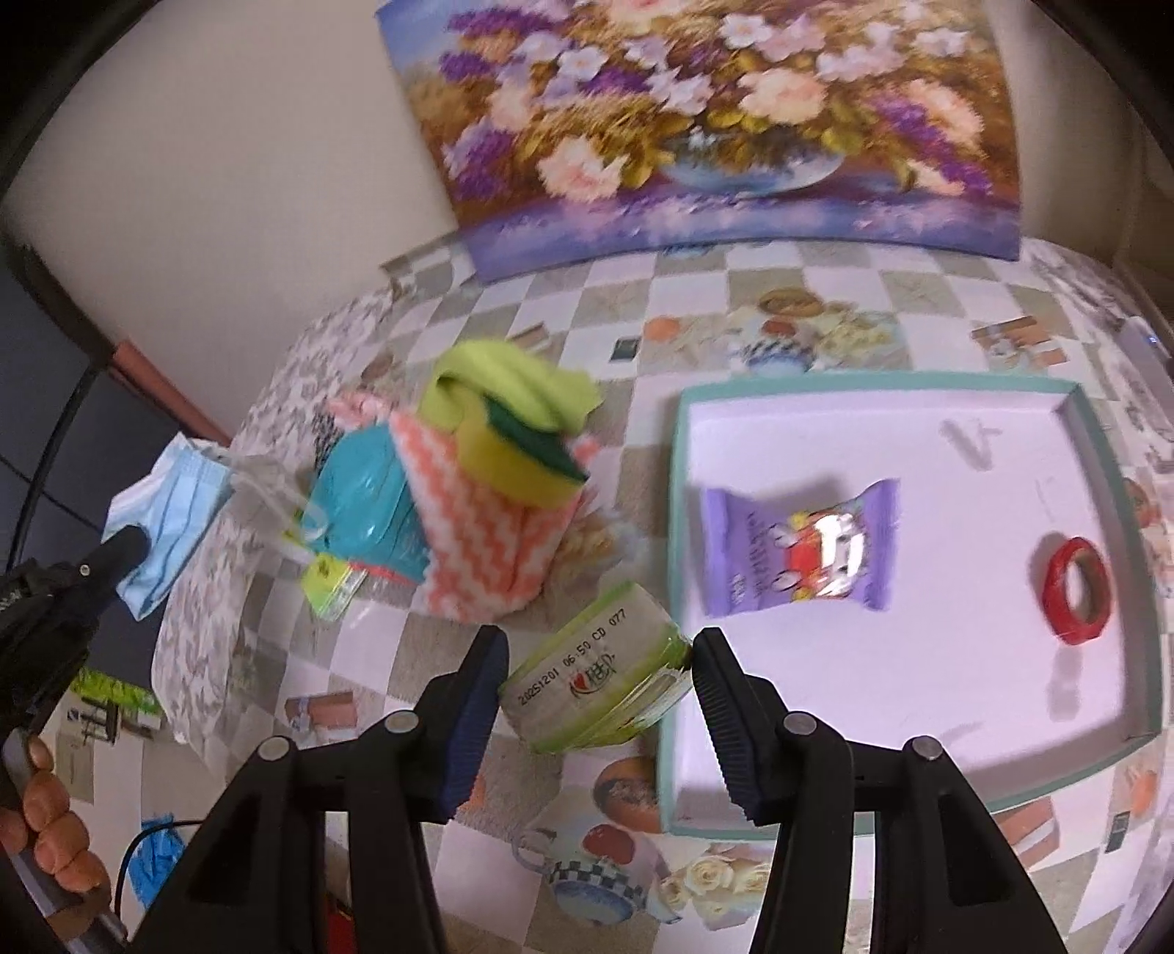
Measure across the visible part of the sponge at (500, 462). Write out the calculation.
True span: about 3.4 cm
Opposite edges: (489, 485), (522, 423)
Apparent span = sqrt((522 - 489)^2 + (485 - 423)^2) = 70 px
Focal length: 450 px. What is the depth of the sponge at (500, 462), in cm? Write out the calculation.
Depth = focal length * true span / apparent span = 450 * 3.4 / 70 = 21.9 cm
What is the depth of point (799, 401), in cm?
24.0
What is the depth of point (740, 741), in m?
0.077
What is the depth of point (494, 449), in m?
0.206
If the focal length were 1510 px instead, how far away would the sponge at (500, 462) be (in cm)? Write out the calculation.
Depth = focal length * true span / apparent span = 1510 * 3.4 / 70 = 73.3 cm
